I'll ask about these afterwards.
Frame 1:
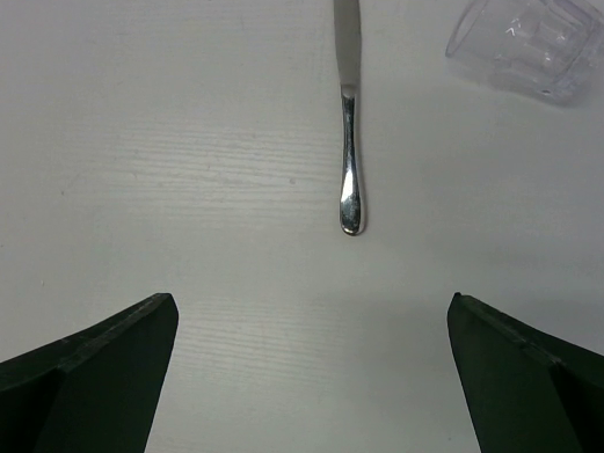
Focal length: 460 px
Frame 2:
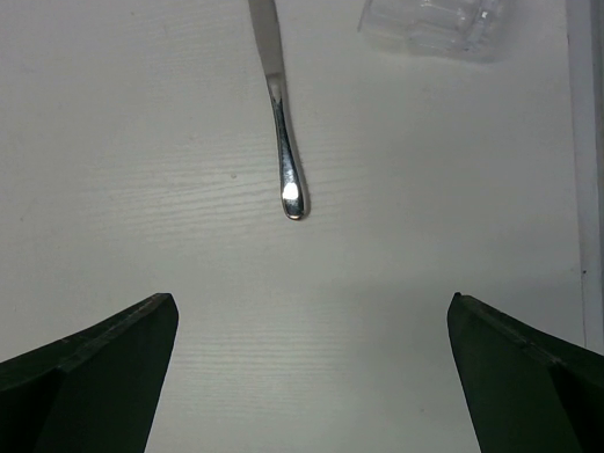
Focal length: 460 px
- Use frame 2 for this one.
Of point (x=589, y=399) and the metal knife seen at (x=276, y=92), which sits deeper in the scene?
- the metal knife seen at (x=276, y=92)
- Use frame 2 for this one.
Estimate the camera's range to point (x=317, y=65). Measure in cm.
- 30.3 centimetres
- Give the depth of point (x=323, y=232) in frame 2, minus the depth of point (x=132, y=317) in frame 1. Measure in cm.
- 18.4 centimetres
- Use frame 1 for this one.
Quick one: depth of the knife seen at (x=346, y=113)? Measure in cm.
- 30.2 centimetres
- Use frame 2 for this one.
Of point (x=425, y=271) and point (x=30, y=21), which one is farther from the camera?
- point (x=30, y=21)
